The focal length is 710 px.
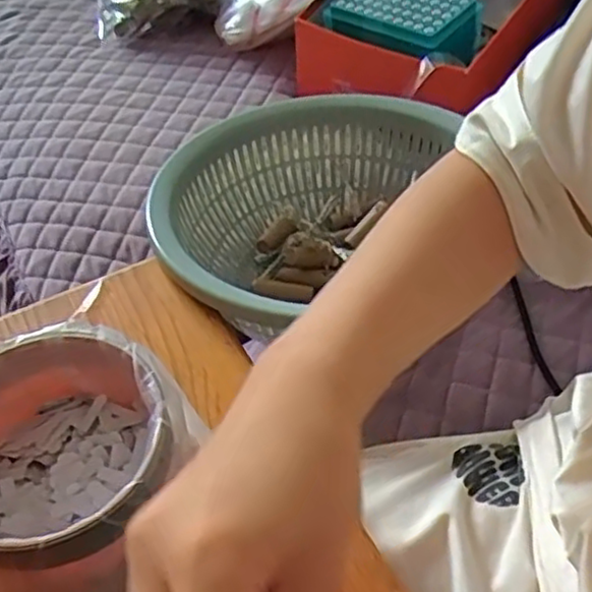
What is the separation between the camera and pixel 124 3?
0.90 m

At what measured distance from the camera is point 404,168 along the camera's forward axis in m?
0.67

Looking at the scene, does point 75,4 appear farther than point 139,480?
Yes

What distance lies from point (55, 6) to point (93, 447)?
2.714 ft

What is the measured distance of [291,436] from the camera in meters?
0.22

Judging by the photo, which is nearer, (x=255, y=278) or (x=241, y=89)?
(x=255, y=278)

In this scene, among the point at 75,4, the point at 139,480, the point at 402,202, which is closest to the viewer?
the point at 139,480

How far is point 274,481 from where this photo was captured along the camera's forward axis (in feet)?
0.67

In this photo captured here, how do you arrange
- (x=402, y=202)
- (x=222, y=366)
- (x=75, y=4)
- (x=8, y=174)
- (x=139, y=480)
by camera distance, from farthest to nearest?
(x=75, y=4), (x=8, y=174), (x=222, y=366), (x=402, y=202), (x=139, y=480)

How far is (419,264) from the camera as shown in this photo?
0.994 ft

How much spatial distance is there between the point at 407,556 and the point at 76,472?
0.598ft

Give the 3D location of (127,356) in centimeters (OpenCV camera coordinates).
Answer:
(-8.6, 3.1, 36.2)

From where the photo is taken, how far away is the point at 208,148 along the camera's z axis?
0.61m

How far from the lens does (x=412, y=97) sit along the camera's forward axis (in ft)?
2.24

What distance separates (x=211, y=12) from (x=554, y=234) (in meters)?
0.70

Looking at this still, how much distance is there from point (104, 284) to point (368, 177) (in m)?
0.29

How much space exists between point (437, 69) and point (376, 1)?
11.5 centimetres

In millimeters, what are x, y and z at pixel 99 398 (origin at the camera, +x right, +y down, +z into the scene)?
(-107, 56, 384)

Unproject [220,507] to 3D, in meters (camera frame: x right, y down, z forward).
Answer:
(-0.021, 0.059, 0.196)

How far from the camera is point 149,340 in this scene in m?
0.47

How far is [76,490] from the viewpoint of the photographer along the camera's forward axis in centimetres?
35.6

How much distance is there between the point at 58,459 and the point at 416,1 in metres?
0.57

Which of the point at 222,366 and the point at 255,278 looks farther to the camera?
the point at 255,278
